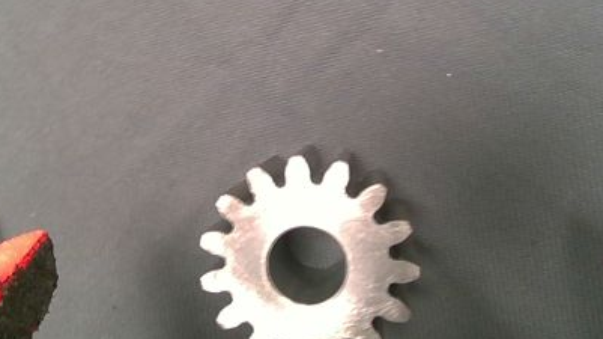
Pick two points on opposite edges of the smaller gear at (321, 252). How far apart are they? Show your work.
Physical size ≈ 3.8 cm
Edges: (248, 326), (385, 189)
Size in the image = √((385 − 248)² + (326 − 189)²) = 194 px
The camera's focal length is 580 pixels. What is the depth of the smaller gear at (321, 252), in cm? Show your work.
Distance = focal length × physical size ÷ size in the image = 580 × 3.8 ÷ 194 = 11.4 cm
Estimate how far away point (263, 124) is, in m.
0.134
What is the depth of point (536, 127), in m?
0.125
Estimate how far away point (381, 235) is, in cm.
10.7
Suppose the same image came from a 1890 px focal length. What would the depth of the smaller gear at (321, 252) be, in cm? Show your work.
Distance = focal length × physical size ÷ size in the image = 1890 × 3.8 ÷ 194 = 37.0 cm
